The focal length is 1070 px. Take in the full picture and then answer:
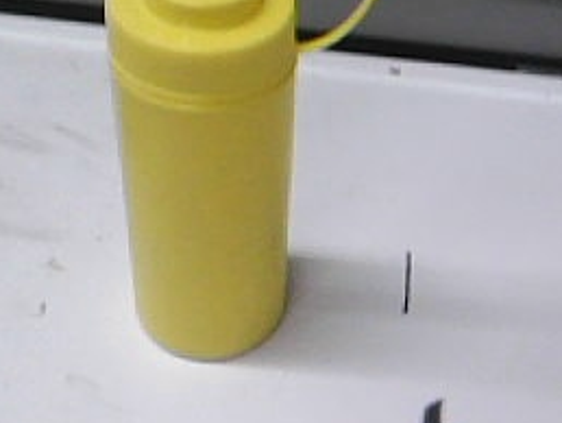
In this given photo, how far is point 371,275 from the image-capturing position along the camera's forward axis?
1.615ft

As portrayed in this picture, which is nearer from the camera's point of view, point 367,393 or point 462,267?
point 367,393

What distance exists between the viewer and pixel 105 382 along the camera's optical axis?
44.4 cm

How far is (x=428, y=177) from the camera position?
53.9 centimetres

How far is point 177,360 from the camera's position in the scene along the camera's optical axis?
1.485ft

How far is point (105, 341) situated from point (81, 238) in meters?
0.060

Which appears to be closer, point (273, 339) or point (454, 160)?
point (273, 339)

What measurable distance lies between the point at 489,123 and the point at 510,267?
10.3cm

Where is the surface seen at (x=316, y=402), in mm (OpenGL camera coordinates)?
(15, -79, -441)

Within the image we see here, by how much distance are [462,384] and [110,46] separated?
20.7cm

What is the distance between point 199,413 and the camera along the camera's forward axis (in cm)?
43.6

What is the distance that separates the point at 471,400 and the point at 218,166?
16.2 cm

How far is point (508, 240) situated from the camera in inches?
20.13

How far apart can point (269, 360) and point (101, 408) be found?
0.070m

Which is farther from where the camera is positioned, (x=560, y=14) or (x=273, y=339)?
(x=560, y=14)

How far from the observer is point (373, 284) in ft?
1.601

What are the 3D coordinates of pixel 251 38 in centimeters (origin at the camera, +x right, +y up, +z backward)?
(-0.9, 5.4, -33.8)

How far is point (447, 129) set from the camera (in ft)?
1.854

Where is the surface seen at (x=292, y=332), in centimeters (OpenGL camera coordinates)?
(0.5, -5.3, -46.7)

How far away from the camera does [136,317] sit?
18.45 inches

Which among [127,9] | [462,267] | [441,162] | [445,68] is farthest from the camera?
[445,68]

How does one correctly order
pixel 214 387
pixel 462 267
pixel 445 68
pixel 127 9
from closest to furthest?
1. pixel 127 9
2. pixel 214 387
3. pixel 462 267
4. pixel 445 68

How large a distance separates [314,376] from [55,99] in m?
0.214
